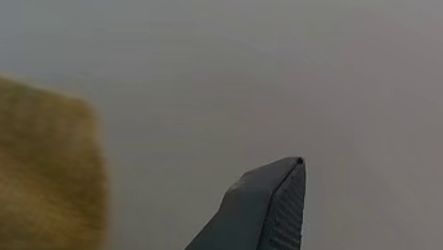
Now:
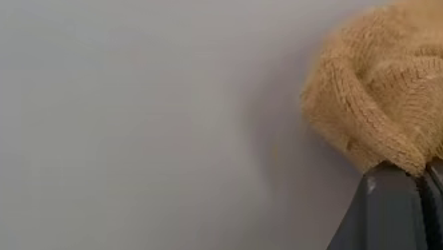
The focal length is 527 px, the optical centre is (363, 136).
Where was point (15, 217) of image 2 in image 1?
[333, 66]
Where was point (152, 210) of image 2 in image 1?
[388, 65]
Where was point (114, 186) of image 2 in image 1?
[370, 57]
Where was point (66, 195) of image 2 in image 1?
[351, 60]
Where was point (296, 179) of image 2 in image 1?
out of view
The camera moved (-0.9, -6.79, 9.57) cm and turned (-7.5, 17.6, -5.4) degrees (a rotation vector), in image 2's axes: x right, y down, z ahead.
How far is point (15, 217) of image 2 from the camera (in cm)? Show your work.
Match in image 1: (333, 66)
Lens distortion: too large to triangulate
Depth ≈ 8.4 cm
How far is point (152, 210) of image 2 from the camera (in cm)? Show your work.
Match in image 1: (388, 65)
Lens distortion: small
With the camera's turn undone = (388, 65) rotated by (7.5, -17.6, 5.4) degrees = (232, -16)
Parallax in y = -16 - 210 = -226 px
Pixels from centre = -16 - 136 = -152 px
Depth = (focal length * move down - pixels from centre * move ahead) / parallax = (527 * (-6.79) - (-152) * 9.57) / (-226) = (-3578.33 - (-1454.64)) / (-226) = -2123.69 / (-226) = 9.4 cm
